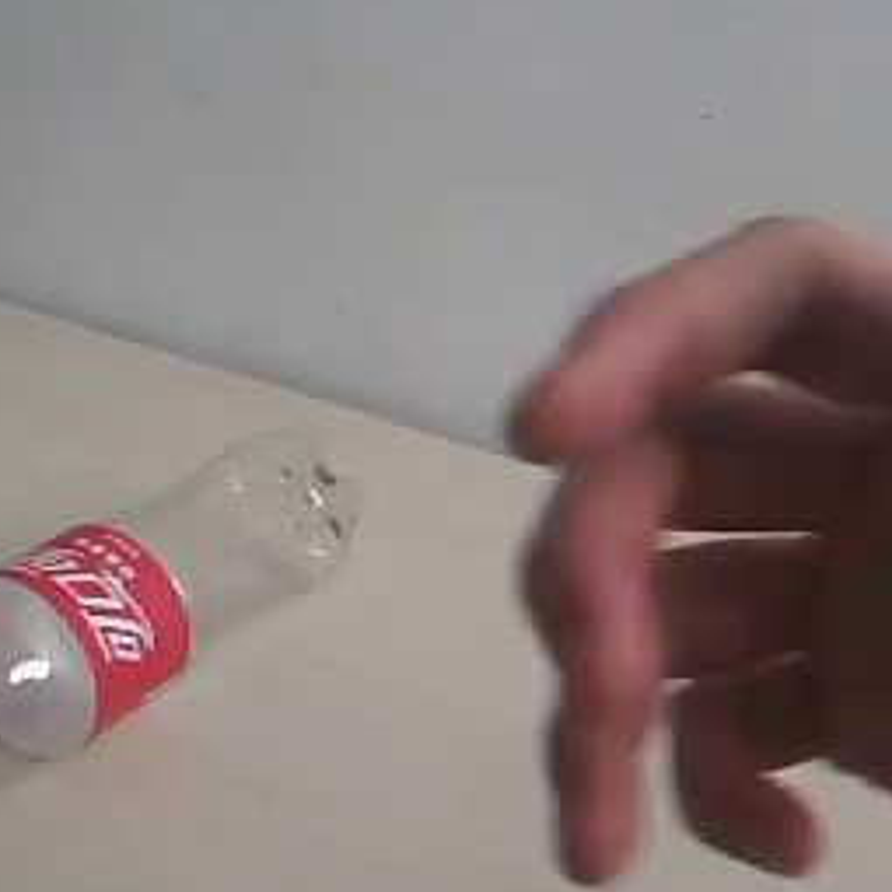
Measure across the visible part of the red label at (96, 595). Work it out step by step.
Actual span ≈ 5.9 cm
Opposite edges: (60, 535), (156, 694)
Span in pixels = √((156 − 60)² + (694 − 535)²) = 186 px
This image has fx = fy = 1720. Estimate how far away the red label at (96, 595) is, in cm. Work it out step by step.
Distance = focal length × actual span / span in pixels = 1720 × 5.9 / 186 = 54.6 cm
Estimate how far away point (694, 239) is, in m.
0.69
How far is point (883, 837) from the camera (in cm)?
56.1
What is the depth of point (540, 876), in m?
0.53
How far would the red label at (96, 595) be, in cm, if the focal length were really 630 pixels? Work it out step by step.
Distance = focal length × actual span / span in pixels = 630 × 5.9 / 186 = 20.0 cm
